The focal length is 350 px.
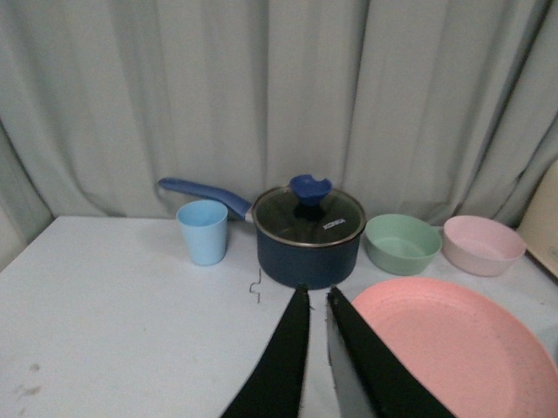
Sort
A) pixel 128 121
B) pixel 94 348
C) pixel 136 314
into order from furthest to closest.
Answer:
pixel 128 121 > pixel 136 314 > pixel 94 348

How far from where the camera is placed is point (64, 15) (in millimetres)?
438

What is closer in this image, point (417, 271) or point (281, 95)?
point (281, 95)

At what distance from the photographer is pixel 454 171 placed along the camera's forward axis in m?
0.57

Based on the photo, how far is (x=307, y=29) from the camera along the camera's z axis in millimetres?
437

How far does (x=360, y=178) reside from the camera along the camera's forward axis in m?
0.57

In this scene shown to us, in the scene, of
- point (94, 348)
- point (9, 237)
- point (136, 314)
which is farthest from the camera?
point (9, 237)

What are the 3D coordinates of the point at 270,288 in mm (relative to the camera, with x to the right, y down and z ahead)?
(-12, 109, 510)

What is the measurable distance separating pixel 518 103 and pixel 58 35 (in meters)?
0.64

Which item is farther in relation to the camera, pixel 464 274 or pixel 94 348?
pixel 464 274

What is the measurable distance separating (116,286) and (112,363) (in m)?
0.13

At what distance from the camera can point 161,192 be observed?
1.981 ft

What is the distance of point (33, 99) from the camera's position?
1.618 feet

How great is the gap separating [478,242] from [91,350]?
613 millimetres

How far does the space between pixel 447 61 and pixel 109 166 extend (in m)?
0.53

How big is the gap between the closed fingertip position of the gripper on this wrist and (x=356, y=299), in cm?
36.7

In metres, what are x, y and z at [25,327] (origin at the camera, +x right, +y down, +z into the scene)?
(-0.328, 0.147, 0.445)

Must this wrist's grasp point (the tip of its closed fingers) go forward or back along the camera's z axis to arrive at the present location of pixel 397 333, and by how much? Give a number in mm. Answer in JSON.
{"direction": "forward", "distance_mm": 333}

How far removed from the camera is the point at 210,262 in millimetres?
545

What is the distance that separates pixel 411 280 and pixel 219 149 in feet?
1.13

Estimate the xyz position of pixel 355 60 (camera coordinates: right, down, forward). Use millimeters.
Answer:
(102, -206, 464)

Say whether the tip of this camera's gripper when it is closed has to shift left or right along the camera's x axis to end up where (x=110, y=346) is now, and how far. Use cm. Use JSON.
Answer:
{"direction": "left", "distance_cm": 21.6}

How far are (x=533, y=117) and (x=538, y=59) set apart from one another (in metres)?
0.08

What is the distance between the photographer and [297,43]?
447 mm

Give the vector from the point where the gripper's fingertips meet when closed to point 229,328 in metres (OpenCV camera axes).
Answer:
(-0.072, 0.126, 0.345)

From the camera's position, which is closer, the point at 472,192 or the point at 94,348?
the point at 94,348

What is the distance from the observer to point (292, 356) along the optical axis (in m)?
0.07
